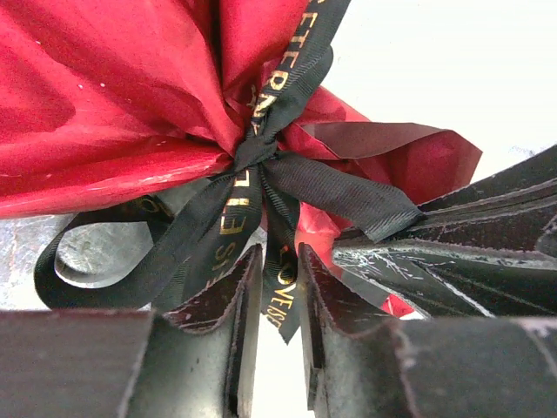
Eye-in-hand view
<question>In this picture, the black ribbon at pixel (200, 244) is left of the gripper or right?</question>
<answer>Left.</answer>
